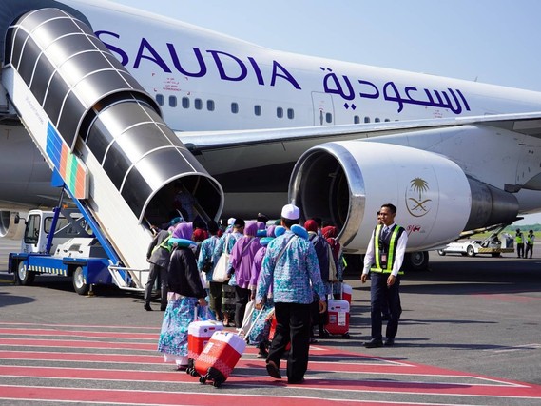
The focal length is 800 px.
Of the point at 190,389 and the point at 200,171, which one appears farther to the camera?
the point at 200,171

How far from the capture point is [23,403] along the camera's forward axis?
5244mm

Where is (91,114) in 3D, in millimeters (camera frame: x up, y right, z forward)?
(1334, -2697, 12005)

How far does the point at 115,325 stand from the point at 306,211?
5.66 meters

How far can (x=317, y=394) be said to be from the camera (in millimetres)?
5791

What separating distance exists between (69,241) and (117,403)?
8.76 metres

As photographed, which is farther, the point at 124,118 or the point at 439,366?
the point at 124,118

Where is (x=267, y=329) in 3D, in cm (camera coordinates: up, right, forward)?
(-118, -3, 748)

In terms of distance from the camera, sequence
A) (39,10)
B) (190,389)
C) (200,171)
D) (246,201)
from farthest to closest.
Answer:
(246,201) → (39,10) → (200,171) → (190,389)

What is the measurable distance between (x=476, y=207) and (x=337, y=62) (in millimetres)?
5926

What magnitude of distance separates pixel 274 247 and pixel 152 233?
4.82 meters

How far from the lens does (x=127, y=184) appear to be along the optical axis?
11040mm

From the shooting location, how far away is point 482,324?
31.8ft

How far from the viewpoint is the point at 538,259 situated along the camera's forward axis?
3006 centimetres

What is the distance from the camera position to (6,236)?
61.6 feet

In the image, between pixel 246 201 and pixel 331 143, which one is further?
pixel 246 201

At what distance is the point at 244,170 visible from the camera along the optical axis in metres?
15.6

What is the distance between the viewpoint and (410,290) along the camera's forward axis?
1438 centimetres

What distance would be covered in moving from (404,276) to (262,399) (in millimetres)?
13321

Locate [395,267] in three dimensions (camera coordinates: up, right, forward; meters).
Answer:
(-0.66, 1.26, 8.13)

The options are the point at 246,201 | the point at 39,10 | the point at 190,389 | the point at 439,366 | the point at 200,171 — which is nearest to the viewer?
the point at 190,389

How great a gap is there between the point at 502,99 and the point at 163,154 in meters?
13.1

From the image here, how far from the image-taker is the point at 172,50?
50.8 feet
